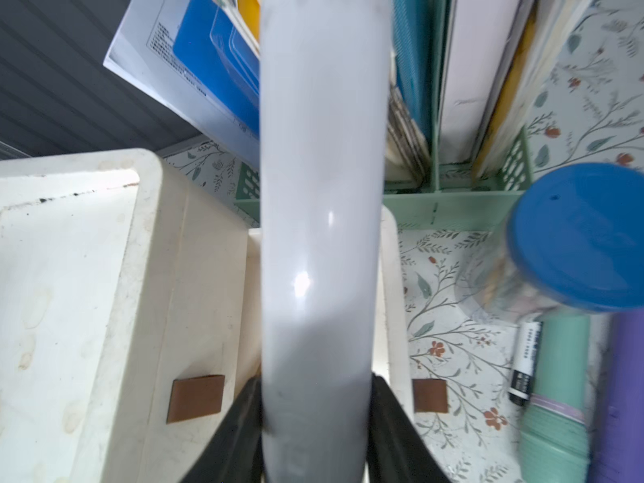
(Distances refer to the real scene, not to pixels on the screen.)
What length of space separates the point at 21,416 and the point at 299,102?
0.224 metres

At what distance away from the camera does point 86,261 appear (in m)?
0.177

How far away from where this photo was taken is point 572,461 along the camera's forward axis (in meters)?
0.226

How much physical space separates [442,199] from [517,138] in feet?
0.335

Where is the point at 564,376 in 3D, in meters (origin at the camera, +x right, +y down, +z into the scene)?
(0.219, 0.113, 0.248)

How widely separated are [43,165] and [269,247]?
22.3 centimetres

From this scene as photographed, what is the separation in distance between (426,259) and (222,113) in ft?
0.965

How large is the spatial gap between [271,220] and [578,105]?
0.468m

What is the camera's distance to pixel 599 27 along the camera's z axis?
0.368m

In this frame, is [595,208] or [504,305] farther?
[504,305]

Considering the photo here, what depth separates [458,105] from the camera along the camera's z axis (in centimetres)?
27.1

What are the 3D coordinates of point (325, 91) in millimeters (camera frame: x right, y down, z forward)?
(1, -32, 61)

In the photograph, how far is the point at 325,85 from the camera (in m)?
0.061

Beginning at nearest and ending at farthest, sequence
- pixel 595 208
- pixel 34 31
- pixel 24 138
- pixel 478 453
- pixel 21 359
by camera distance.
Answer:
1. pixel 595 208
2. pixel 21 359
3. pixel 478 453
4. pixel 34 31
5. pixel 24 138

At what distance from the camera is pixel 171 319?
157mm

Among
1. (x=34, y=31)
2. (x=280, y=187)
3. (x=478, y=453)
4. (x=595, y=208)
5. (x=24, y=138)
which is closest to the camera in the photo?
(x=280, y=187)

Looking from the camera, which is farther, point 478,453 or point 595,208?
point 478,453

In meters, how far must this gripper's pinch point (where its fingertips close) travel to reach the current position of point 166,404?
0.107

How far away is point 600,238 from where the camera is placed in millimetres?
127

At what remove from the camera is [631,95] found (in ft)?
1.088

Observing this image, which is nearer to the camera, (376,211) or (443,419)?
(376,211)

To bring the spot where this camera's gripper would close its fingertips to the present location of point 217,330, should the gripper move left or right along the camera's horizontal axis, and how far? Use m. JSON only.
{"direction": "left", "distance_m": 0.075}

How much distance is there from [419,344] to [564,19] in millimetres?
288

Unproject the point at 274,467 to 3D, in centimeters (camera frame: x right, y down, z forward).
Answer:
(-1.0, 4.6, 6.0)

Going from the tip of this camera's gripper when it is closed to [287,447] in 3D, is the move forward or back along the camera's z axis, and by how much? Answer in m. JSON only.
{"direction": "back", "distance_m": 0.029}

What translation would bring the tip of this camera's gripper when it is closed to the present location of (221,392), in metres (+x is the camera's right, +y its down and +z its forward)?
(-0.066, 0.044, 0.083)

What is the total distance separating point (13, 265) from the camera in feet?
0.644
